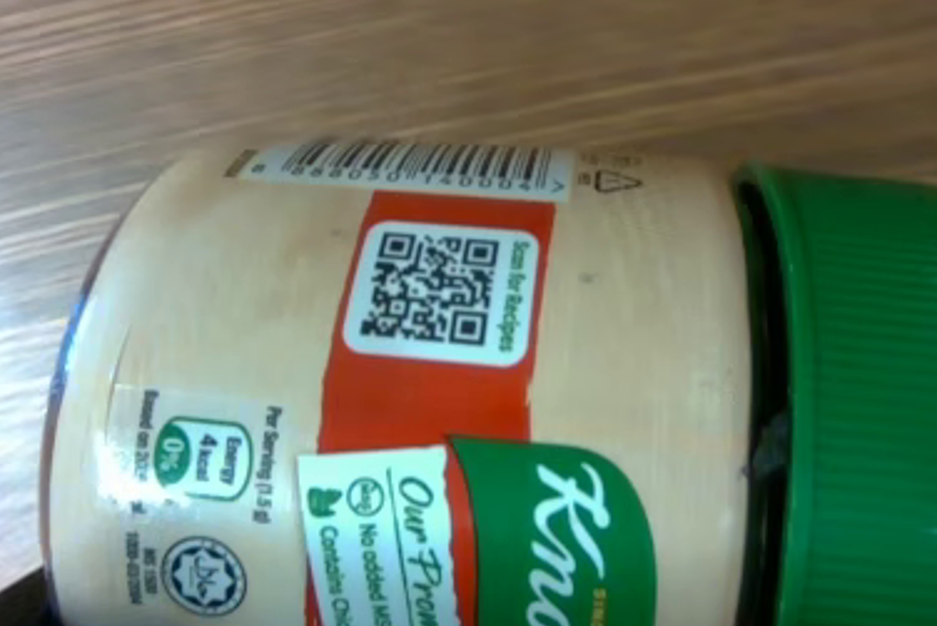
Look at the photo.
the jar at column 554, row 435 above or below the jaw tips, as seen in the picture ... above
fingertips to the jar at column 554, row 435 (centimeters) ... 4
